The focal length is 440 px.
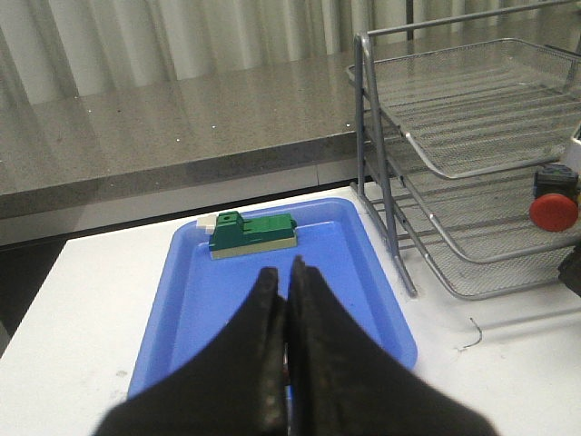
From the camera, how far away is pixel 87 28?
115.9 centimetres

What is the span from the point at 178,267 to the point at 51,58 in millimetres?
922

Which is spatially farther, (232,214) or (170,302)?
(232,214)

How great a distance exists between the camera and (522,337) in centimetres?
42.3

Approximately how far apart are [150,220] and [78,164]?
0.506 ft

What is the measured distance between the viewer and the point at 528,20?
3.975ft

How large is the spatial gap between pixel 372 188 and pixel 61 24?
36.28 inches

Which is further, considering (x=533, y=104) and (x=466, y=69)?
(x=466, y=69)

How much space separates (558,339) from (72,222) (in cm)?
68.1

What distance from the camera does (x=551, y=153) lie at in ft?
1.348

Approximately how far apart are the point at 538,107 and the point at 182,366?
0.545m

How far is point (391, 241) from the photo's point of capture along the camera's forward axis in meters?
0.535

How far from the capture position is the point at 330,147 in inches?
28.27

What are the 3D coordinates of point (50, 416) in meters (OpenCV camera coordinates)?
(-0.229, 0.208, 0.426)

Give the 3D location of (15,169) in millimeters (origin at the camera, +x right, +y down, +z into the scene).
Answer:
(-476, -49, 776)

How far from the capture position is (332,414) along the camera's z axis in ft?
0.206

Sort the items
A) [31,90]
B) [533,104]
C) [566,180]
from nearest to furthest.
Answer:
1. [566,180]
2. [533,104]
3. [31,90]

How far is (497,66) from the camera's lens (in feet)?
2.209

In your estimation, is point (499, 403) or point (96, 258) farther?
point (96, 258)

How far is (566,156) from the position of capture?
40.1cm

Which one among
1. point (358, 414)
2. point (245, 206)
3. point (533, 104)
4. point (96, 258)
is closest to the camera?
point (358, 414)

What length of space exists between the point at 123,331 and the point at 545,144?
48.8 centimetres

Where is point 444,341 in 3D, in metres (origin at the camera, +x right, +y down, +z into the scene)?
(0.149, 0.140, 0.436)
